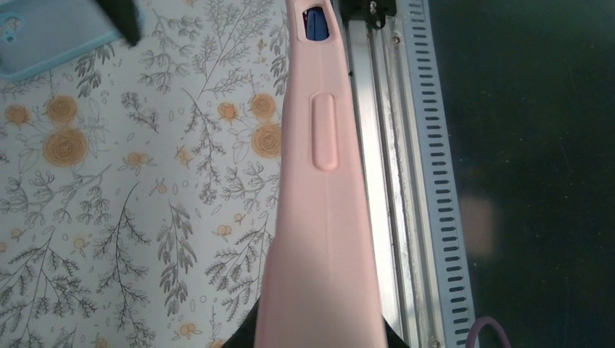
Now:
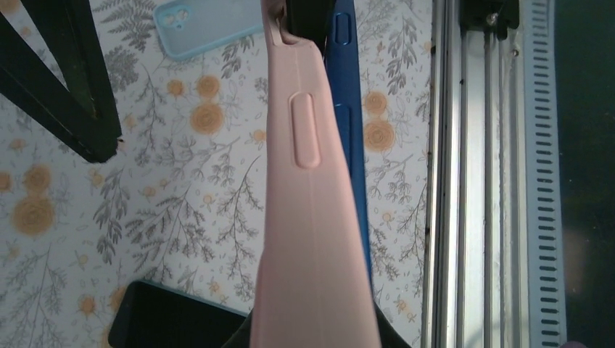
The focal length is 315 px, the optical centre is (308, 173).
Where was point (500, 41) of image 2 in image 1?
[381, 29]
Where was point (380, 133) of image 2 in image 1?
[271, 137]
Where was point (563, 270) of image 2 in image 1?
[464, 245]
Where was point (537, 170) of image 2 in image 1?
[431, 154]
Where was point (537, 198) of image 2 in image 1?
[434, 181]
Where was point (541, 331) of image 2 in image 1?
[451, 310]
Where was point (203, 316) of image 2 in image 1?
out of view
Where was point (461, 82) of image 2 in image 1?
[350, 74]
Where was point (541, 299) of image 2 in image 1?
[448, 279]
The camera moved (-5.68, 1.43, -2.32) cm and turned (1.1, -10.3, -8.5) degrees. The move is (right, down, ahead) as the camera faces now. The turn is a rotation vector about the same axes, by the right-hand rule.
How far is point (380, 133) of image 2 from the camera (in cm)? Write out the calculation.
Match in image 1: (271, 137)
Lens distortion: small
With the camera's turn undone = (271, 137) rotated by (-1.1, 10.3, 8.5) degrees = (333, 142)
Parallax in x = 333 - 380 = -47 px
Pixels from centre = 333 - 308 = 25 px
Depth = (focal length * move right - pixels from centre * move ahead) / parallax = (315 * (-5.68) - 25 * (-2.32)) / (-47) = (-1789.2 - (-58)) / (-47) = -1731.2 / (-47) = 36.8 cm
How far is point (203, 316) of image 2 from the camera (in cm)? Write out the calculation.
Match in image 1: out of view, so can't triangulate
Depth ~ 32.6 cm
